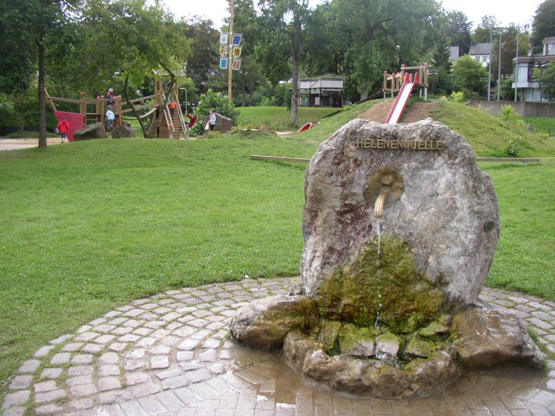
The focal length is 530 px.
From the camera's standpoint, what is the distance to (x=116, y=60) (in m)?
20.6

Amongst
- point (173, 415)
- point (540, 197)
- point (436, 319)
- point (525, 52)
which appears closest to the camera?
point (173, 415)

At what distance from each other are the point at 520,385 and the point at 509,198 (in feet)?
30.5

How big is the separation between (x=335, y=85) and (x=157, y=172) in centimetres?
3794

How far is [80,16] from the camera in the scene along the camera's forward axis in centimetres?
1778

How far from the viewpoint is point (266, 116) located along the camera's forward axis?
4666cm

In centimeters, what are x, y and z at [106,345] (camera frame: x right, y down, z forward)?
(-184, 148, 573)

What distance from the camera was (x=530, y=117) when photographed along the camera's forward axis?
171 feet

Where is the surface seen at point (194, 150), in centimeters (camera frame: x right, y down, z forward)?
(-310, -217, 2000)

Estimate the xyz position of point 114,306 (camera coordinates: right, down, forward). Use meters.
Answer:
(-2.08, 1.26, 6.80)

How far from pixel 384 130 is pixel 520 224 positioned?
6886 millimetres

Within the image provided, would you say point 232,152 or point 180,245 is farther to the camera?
point 232,152

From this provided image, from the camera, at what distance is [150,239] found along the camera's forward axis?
9820 mm

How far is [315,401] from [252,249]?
4887 mm

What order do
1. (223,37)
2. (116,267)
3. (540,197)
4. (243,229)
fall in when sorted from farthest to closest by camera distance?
(223,37) > (540,197) > (243,229) > (116,267)

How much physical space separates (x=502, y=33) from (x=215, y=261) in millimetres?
76886

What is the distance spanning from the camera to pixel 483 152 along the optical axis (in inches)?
853

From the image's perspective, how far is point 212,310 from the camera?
6.80m

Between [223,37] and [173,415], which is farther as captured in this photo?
[223,37]

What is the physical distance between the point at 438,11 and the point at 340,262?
1410 inches

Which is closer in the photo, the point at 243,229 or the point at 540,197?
the point at 243,229

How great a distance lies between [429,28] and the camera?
37812 mm

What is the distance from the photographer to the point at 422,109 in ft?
87.7
